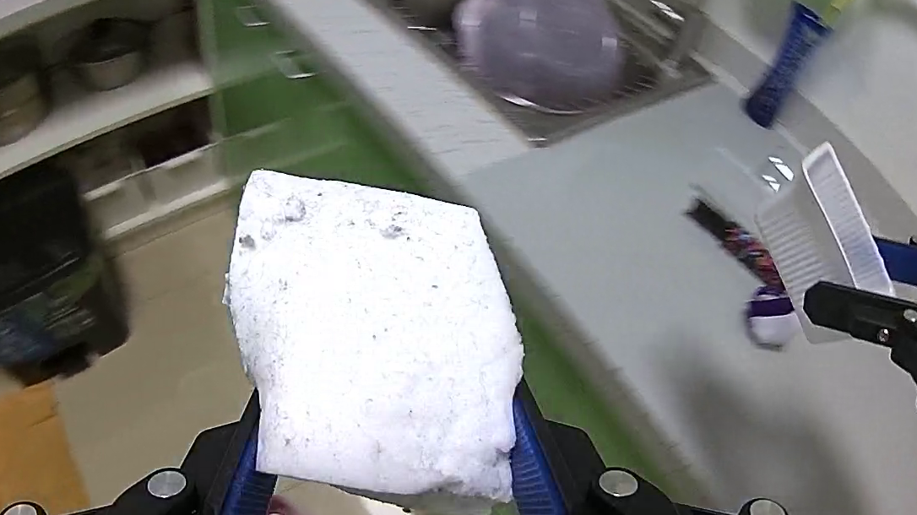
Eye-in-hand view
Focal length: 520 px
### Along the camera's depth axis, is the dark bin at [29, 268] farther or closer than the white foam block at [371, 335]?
farther

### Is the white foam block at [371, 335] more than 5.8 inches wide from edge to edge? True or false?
false

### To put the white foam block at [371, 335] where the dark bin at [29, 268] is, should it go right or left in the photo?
left

